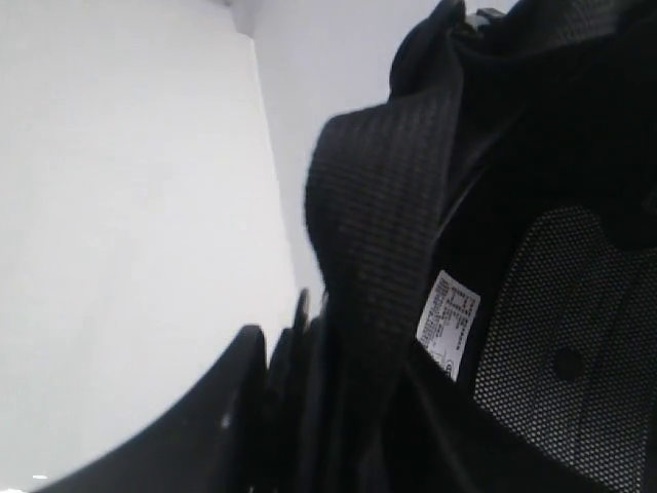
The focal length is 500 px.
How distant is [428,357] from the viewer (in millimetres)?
99

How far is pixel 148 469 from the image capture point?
2.46 inches

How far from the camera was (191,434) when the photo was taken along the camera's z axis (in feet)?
0.237

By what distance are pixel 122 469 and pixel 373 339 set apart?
4.0 cm

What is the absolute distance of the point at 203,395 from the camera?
8.4 centimetres

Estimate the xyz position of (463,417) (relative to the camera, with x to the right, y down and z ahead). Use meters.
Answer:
(0.021, 0.030, 0.078)

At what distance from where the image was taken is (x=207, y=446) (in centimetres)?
6.9

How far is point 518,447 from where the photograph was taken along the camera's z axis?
0.070 metres

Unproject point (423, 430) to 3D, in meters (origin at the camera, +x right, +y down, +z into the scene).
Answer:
(0.015, 0.031, 0.077)

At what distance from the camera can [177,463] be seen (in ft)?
0.211

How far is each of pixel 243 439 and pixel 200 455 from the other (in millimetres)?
21

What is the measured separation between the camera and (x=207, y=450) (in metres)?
0.068

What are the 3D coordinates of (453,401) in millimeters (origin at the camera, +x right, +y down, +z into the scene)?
(21, 29, 83)

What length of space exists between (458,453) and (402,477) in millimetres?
27

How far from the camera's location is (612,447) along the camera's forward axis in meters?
0.160
